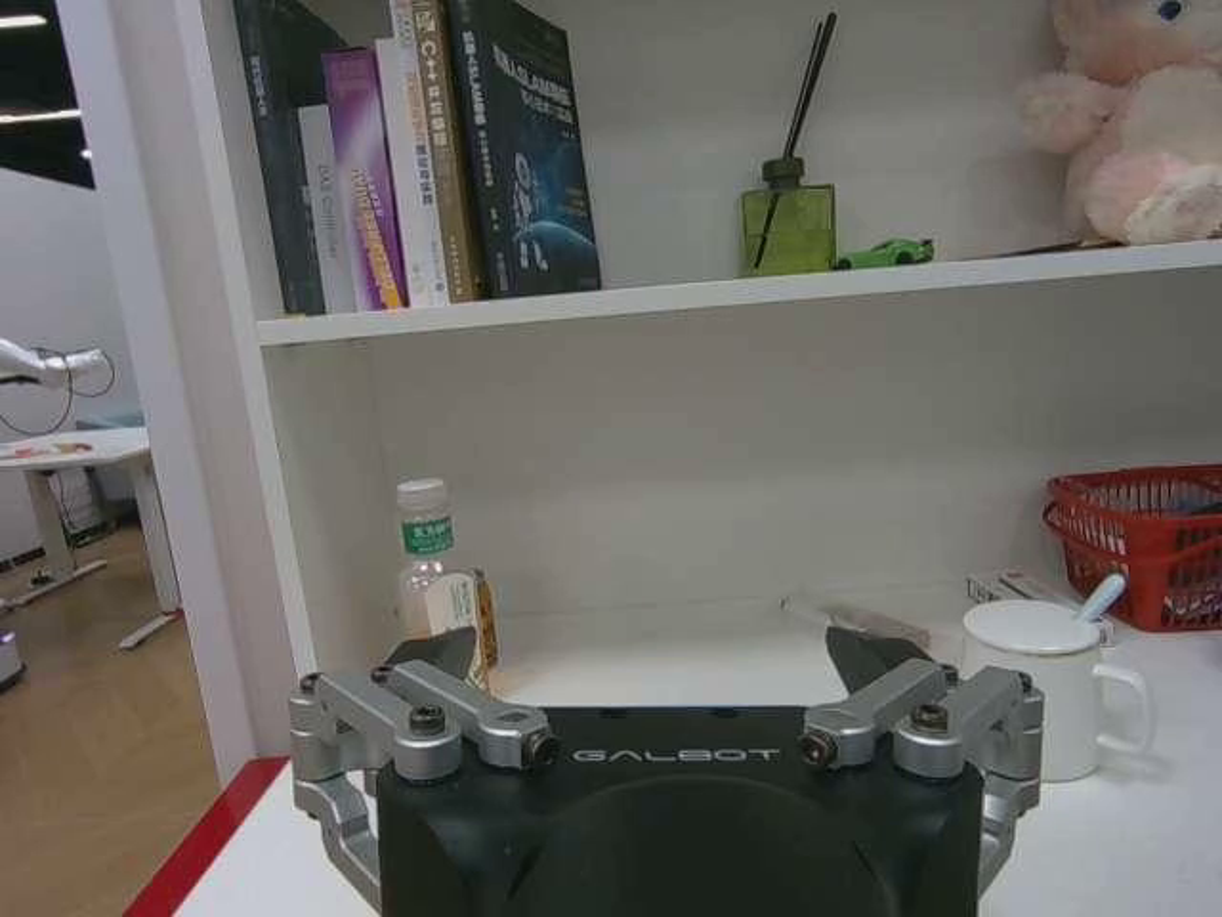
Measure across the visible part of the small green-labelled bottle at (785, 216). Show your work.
True span ≈ 8.8 cm
Edges: (743, 217), (835, 215)
Span in pixels = √((835 − 743)² + (217 − 215)²) = 92 px
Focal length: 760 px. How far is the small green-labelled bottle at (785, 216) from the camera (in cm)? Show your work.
Depth = focal length × true span ÷ span in pixels = 760 × 8.8 ÷ 92 = 72.7 cm
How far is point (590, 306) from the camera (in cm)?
53.7
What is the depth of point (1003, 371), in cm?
79.9
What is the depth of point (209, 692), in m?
0.755
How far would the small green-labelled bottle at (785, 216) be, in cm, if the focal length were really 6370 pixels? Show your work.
Depth = focal length × true span ÷ span in pixels = 6370 × 8.8 ÷ 92 = 609.3 cm
